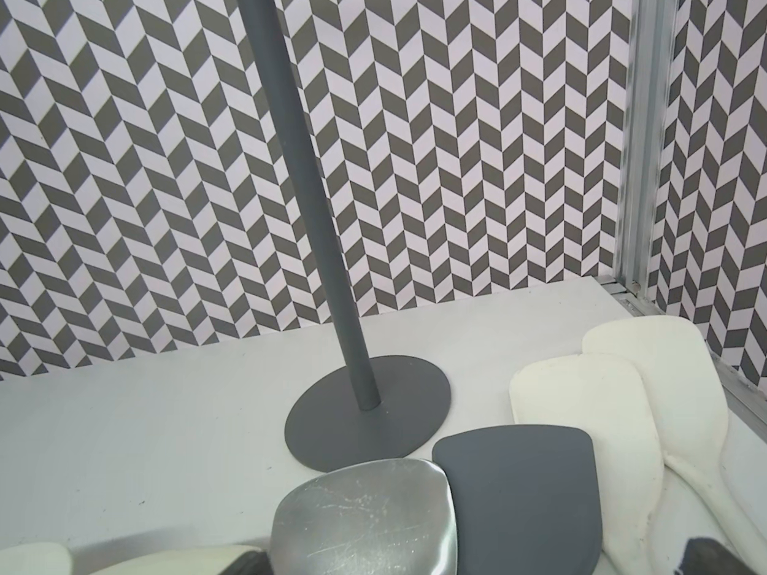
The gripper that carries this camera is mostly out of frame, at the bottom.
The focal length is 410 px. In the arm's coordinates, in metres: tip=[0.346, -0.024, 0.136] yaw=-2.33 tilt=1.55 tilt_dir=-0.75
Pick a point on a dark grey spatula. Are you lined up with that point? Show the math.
Dark grey spatula: pixel (526, 518)
Where the gripper would land if lowered vertically: below the image
Gap right in the image ≈ 0.030 m
Gap up in the image ≈ 0.073 m
Image right, in the arm's axes = (cos(yaw), sin(yaw)) = (cos(-2.33), sin(-2.33)) = (-0.688, -0.725)
Image up, in the arm's axes = (-sin(yaw), cos(yaw)) = (0.725, -0.688)
Move = gap right × image right + gap up × image up = 0.030 × (-0.688, -0.725) + 0.073 × (0.725, -0.688) = (0.032, -0.072) m
Goal = tip + move = (0.346, -0.024) + (0.032, -0.072) = (0.378, -0.096) m
Length of the move = √(0.032² + (-0.072)²) = 0.079 m
Lined up (within 0.02 m)? 0.079 ≥ 0.02, so no
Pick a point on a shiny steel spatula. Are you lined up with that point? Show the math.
Shiny steel spatula: pixel (366, 573)
Where the gripper would land if lowered vertically: below the image
Gap right in the image ≈ -0.045 m
Gap up in the image ≈ 0.054 m
Image right, in the arm's axes = (cos(yaw), sin(yaw)) = (cos(-2.33), sin(-2.33)) = (-0.688, -0.725)
Image up, in the arm's axes = (-sin(yaw), cos(yaw)) = (0.725, -0.688)
Move = gap right × image right + gap up × image up = -0.045 × (-0.688, -0.725) + 0.054 × (0.725, -0.688) = (0.070, -0.005) m
Goal = tip + move = (0.346, -0.024) + (0.070, -0.005) = (0.416, -0.029) m
Length of the move = √(0.070² + (-0.005)²) = 0.070 m
Lined up (within 0.02 m)? 0.070 ≥ 0.02, so no
